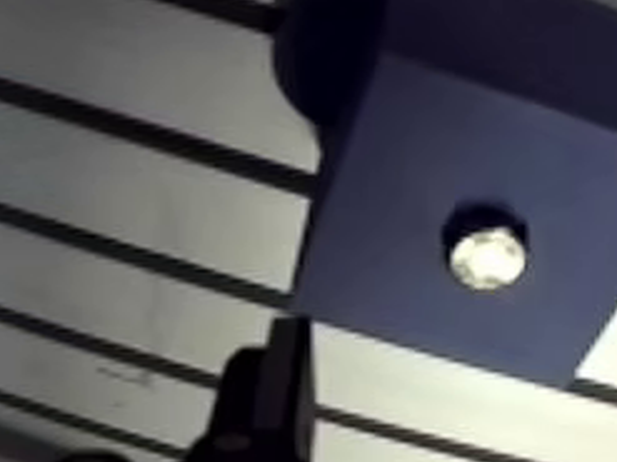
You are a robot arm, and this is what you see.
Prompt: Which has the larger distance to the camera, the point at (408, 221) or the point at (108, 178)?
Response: The point at (108, 178)

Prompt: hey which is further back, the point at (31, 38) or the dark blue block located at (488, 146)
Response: The point at (31, 38)

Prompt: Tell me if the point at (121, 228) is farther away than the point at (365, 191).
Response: Yes

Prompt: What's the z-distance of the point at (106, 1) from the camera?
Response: 26.5 centimeters

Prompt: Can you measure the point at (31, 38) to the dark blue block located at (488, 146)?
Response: 14.9 centimeters

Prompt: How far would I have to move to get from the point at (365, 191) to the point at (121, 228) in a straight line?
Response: 13.1 centimeters

